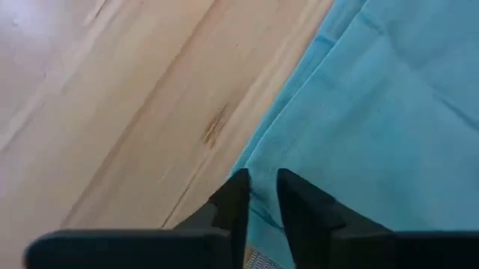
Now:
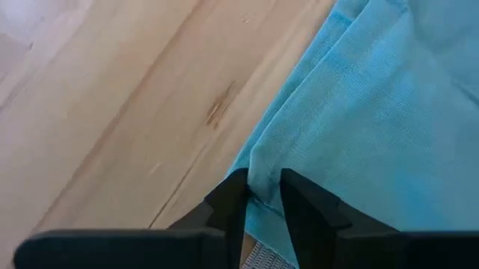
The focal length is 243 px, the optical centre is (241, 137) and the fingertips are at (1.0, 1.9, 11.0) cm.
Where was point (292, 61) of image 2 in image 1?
[281, 82]
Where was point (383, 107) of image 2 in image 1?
[369, 119]
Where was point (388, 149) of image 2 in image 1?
[376, 156]
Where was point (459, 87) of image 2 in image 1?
[442, 101]
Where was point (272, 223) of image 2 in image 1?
[270, 233]
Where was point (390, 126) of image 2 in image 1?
[376, 135]
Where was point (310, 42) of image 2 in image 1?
[297, 64]
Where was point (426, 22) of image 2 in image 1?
[405, 40]
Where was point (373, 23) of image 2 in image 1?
[355, 44]
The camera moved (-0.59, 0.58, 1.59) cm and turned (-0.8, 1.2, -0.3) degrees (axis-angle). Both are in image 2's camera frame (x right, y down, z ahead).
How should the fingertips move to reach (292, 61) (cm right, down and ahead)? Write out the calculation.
In image 1: (281, 82)
Lens distortion: small
With the camera's turn undone = (281, 82) rotated by (0.8, -1.2, 0.3) degrees = (276, 79)
Parallax in y = 79 - 61 = 18 px
Pixels from centre = 79 - 137 = -58 px
Depth = (focal length * move down - pixels from centre * move ahead) / parallax = (243 * 0.58 - (-58) * 1.59) / 18 = (140.94 - (-92.22)) / 18 = 233.16 / 18 = 13.0 cm
Right of the camera = (x - centre x) * depth / focal length = (292 - 241) * 13.0 / 243 = 2.7 cm
Down from the camera = (y - centre y) * depth / focal length = (61 - 137) * 13.0 / 243 = -4.1 cm
Offset = (right, down, depth) - fingertips = (2.7, -4.1, 13.0) - (1.0, 1.9, 11.0) = (1.7, -6.0, 2.0) cm
Between the fingers? no
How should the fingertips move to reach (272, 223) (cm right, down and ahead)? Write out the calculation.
In image 1: (270, 233)
Lens distortion: small
With the camera's turn undone = (270, 233) rotated by (0.8, -1.2, 0.3) degrees = (264, 229)
Parallax in x = 264 - 272 = -8 px, too small to triangulate
Depth by eye ~ 11.8 cm
Right of the camera = (x - centre x) * depth / focal length = (272 - 241) * 11.8 / 243 = 1.5 cm
Down from the camera = (y - centre y) * depth / focal length = (223 - 137) * 11.8 / 243 = 4.2 cm
Offset = (right, down, depth) - fingertips = (1.5, 4.2, 11.8) - (1.0, 1.9, 11.0) = (0.5, 2.3, 0.8) cm
Between the fingers? no
